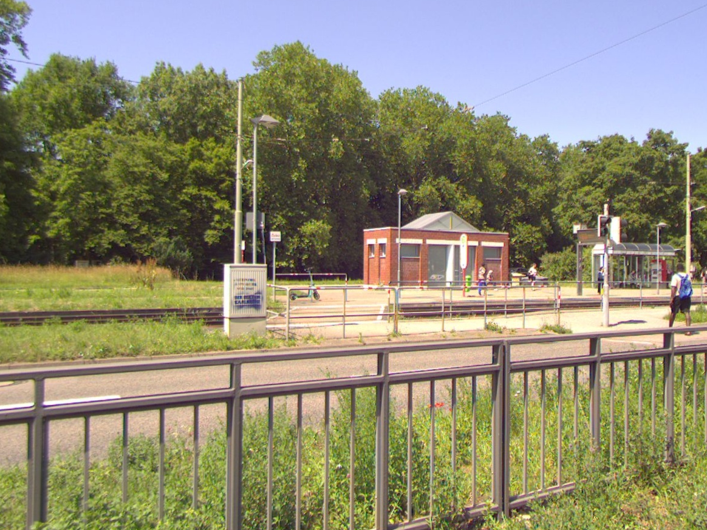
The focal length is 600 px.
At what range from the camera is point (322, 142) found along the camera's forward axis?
57121mm

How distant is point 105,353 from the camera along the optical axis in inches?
389

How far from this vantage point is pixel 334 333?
40.7 ft

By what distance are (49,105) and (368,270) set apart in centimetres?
4394

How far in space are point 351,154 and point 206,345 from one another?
4912cm

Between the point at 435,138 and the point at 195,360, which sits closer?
the point at 195,360

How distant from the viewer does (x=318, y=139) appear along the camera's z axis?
5625cm

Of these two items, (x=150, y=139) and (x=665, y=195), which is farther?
(x=665, y=195)

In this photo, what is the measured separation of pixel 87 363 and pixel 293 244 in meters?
45.3

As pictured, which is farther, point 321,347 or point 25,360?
point 321,347

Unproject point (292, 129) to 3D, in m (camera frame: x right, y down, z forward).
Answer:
(-5.31, -11.44, 52.83)

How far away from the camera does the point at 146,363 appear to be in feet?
31.7

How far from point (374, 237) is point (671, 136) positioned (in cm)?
4322

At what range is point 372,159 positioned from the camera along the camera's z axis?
6817cm

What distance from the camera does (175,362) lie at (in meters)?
9.79

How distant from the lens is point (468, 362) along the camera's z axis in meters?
9.32

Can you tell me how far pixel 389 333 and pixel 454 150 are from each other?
5903 centimetres

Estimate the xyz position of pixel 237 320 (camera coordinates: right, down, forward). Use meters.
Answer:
(-2.19, 1.01, 11.52)

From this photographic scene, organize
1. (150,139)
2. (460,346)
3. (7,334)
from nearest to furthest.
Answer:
(7,334) → (460,346) → (150,139)

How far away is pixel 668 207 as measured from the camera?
223ft

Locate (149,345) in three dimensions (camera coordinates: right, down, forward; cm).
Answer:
(-342, 131, 1027)

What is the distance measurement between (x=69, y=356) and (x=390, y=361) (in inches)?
199

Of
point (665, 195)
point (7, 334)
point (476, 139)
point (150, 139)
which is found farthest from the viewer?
point (476, 139)
